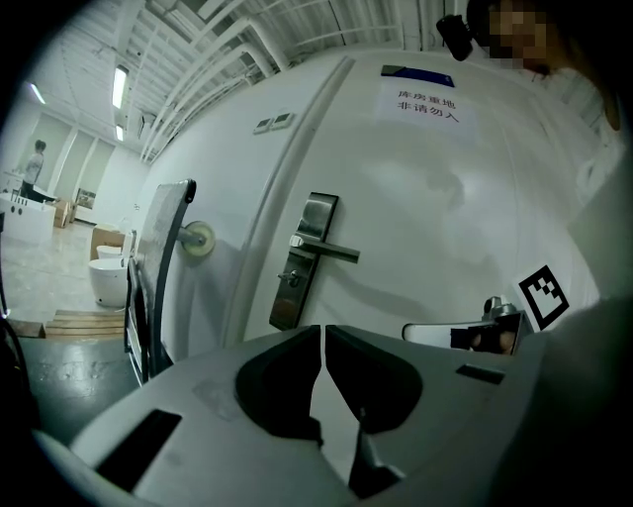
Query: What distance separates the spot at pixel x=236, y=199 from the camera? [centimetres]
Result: ~48 centimetres
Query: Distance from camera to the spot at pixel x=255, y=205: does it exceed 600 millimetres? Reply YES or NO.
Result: NO
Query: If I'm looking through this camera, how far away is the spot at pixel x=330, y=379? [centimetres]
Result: ~26 centimetres
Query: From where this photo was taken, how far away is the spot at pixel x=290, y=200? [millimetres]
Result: ~360 millimetres
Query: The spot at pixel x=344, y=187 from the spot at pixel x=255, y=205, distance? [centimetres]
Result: ~28 centimetres
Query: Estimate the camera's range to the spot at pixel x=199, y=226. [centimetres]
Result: ~43 centimetres
